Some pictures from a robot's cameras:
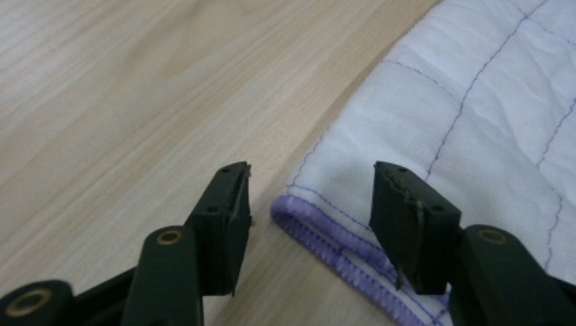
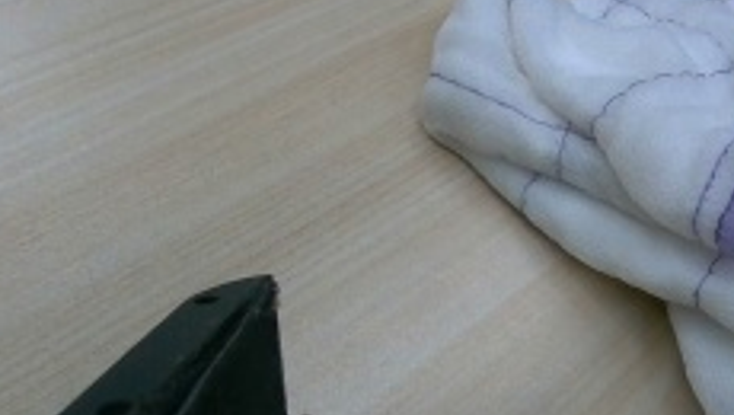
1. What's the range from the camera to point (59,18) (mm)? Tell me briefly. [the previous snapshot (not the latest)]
About 149 millimeters from the camera.
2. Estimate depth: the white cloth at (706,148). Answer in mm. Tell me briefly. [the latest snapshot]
Somewhere near 126 millimeters.
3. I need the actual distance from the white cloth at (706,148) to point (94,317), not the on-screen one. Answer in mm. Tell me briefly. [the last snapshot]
Best guess: 123 millimeters.
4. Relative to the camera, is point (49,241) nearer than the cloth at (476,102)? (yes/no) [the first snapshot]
Yes.
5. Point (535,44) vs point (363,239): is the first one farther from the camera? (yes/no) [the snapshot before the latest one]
Yes.
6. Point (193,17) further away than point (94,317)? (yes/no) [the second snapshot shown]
Yes.
